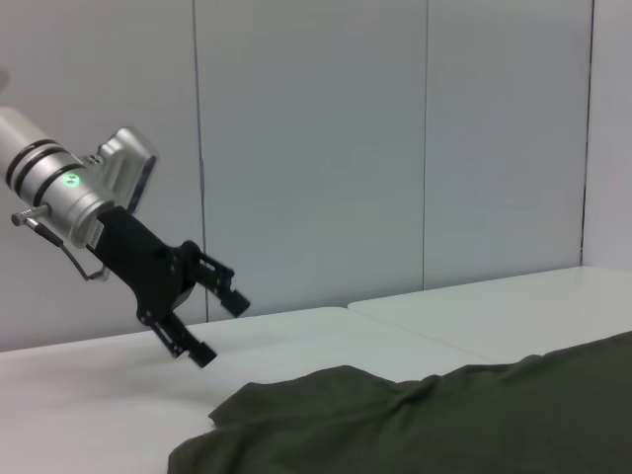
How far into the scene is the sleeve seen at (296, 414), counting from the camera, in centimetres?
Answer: 51.3
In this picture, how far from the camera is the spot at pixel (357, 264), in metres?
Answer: 1.004
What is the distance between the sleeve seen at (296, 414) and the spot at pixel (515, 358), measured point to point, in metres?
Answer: 0.295
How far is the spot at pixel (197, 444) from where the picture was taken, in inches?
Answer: 17.8
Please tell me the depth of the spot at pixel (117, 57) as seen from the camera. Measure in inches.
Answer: 30.6
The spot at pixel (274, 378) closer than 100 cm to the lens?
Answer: yes
